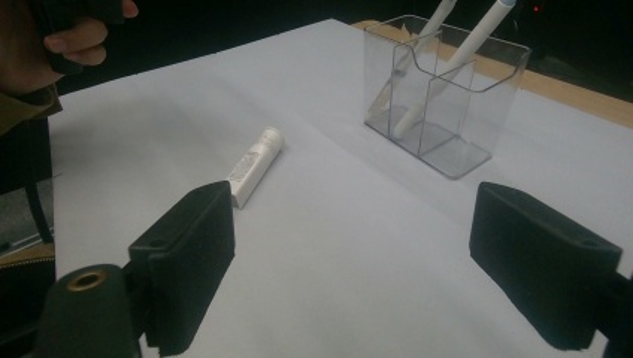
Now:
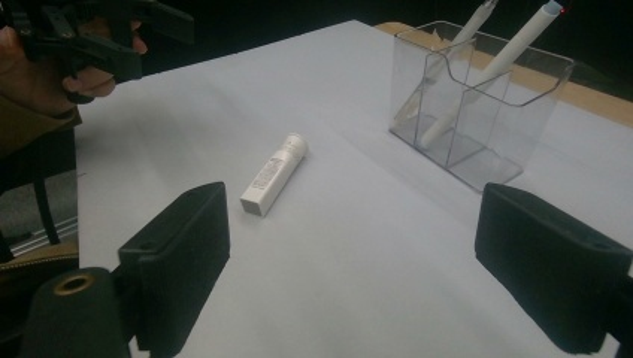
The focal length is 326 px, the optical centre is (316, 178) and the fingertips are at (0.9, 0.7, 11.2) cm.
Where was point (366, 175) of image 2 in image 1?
[342, 165]
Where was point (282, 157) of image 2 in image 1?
[259, 151]
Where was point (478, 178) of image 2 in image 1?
[449, 165]
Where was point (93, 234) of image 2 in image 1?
[71, 236]
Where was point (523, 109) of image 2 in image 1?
[484, 95]
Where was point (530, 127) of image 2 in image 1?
[494, 114]
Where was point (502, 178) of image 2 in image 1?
[472, 164]
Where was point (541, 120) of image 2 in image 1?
[503, 106]
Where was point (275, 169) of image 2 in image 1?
[251, 162]
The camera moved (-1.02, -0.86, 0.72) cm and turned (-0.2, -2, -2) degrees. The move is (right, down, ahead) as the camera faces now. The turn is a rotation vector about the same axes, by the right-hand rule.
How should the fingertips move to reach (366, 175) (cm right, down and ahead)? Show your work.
Same point in image 1: (342, 165)
Lens distortion: small
Without the rotation = (342, 165) rotated by (0.2, 2, 2) degrees = (354, 165)
Disparity in x = 354 − 366 = -12 px
Pixels from centre = 354 − 316 = 38 px
Depth = (focal length × move right − pixels from centre × move ahead) ÷ disparity = (326 × (-1.02) − 38 × 0.72) ÷ (-12) = (-332.52 − 27.36) ÷ (-12) = -359.88 ÷ (-12) = 30.0 cm
Right of the camera = (x − centre x) × depth ÷ focal length = (366 − 316) × 30.0 ÷ 326 = 4.6 cm
Down from the camera = (y − centre y) × depth ÷ focal length = (175 − 178) × 30.0 ÷ 326 = -0.3 cm
From the fingertips = (right, down, depth) − fingertips = (4.6, -0.3, 30.0) − (0.9, 0.7, 11.2) = (3.7, -1.0, 18.8) cm
Would the fingertips close on that exact spot? no
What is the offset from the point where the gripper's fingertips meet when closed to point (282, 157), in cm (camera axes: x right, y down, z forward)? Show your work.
Same point in image 1: (259, 151)
Lens distortion: small
Without the rotation = (259, 151) rotated by (0.2, 2, 2) degrees = (272, 148)
Disparity in x = 272 − 282 = -10 px
Pixels from centre = 272 − 316 = -44 px
Depth = (focal length × move right − pixels from centre × move ahead) ÷ disparity = (326 × (-1.02) − (-44) × 0.72) ÷ (-10) = (-332.52 − (-31.68)) ÷ (-10) = -300.84 ÷ (-10) = 30.1 cm
Right of the camera = (x − centre x) × depth ÷ focal length = (282 − 316) × 30.1 ÷ 326 = -3.1 cm
Down from the camera = (y − centre y) × depth ÷ focal length = (157 − 178) × 30.1 ÷ 326 = -1.9 cm
From the fingertips = (right, down, depth) − fingertips = (-3.1, -1.9, 30.1) − (0.9, 0.7, 11.2) = (-4.0, -2.6, 18.9) cm
Would the fingertips close on that exact spot? no
